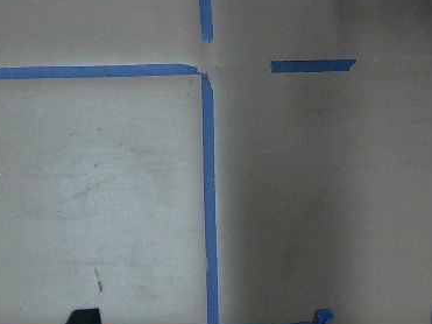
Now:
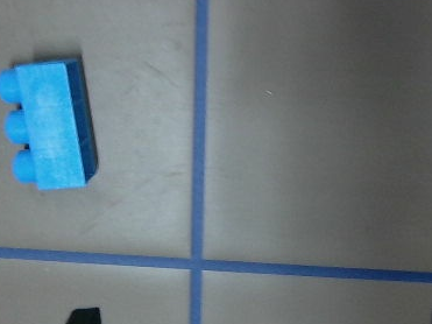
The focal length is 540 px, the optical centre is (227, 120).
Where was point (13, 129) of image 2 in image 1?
out of view
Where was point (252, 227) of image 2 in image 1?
[1, 297]
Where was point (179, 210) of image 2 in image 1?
out of view
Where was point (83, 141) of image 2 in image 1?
out of view
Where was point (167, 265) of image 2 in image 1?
out of view
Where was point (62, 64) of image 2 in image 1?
out of view
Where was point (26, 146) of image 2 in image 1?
out of view
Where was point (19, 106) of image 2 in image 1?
out of view
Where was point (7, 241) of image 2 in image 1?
out of view
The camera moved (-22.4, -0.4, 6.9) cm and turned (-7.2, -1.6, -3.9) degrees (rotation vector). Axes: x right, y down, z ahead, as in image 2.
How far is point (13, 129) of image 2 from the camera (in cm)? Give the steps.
In image 1: out of view, so can't triangulate
Depth by eye ≈ 41.4 cm
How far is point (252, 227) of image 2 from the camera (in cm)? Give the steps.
In image 1: (1, 297)
Lens distortion: small
Corrected for the turn = (1, 297) rotated by (7.2, 1.6, 3.9) degrees = (16, 209)
Shift in x = 16 - 252 = -236 px
Pixels from centre = 16 - 227 = -211 px
Depth = (focal length * move right - pixels from centre * move ahead) / shift = (540 * (-22.4) - (-211) * 6.9) / (-236) = (-12096 - (-1455.9)) / (-236) = -10640.1 / (-236) = 45.1 cm
